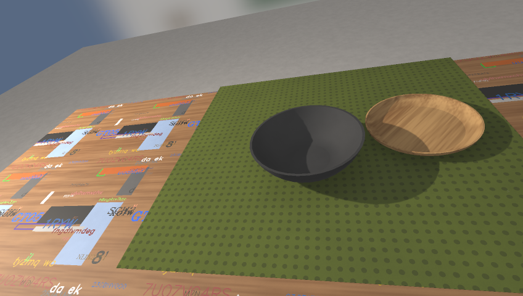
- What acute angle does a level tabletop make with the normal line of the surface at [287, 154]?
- 86 degrees.
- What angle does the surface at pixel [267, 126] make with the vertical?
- 23 degrees.
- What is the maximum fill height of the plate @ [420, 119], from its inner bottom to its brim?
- 1.2 centimetres.
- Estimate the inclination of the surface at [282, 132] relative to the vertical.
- 39 degrees.
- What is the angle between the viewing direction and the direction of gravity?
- 53 degrees.
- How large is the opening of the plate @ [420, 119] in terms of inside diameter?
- 13.0 centimetres.
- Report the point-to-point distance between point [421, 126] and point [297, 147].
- 16.5 centimetres.
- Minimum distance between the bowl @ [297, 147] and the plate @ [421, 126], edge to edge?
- 2.6 centimetres.
